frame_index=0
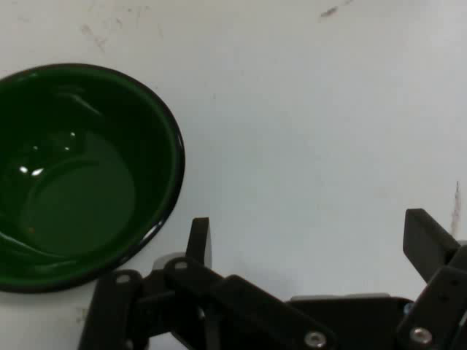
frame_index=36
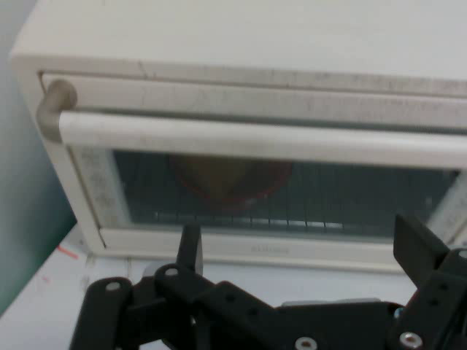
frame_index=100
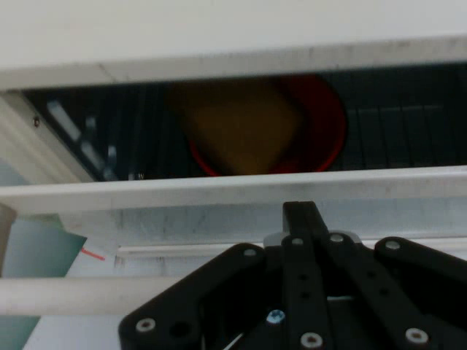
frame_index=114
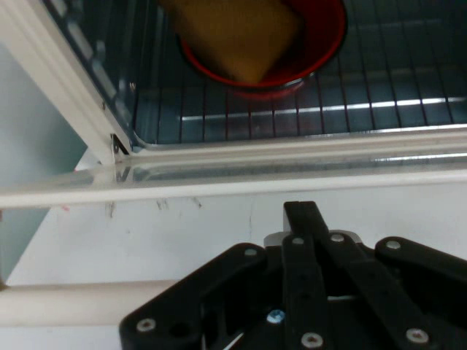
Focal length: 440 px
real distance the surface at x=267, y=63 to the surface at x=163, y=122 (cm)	11
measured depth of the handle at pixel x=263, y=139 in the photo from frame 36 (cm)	34
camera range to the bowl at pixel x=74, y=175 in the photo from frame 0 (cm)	28
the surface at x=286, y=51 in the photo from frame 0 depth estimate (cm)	34
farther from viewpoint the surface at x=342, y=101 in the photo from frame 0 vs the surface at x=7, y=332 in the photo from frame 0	surface at x=342, y=101 in the photo from frame 0
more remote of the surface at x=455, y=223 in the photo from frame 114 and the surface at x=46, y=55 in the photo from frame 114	surface at x=455, y=223 in the photo from frame 114
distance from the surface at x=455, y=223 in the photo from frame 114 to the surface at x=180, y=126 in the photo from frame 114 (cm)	26
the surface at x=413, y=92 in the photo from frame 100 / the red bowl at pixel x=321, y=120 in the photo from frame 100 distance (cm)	16
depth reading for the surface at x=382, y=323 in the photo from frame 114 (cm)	10
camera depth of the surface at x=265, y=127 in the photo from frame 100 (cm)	43
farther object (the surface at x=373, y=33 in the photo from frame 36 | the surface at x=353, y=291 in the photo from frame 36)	surface at x=353, y=291 in the photo from frame 36
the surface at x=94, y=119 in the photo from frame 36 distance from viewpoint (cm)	32
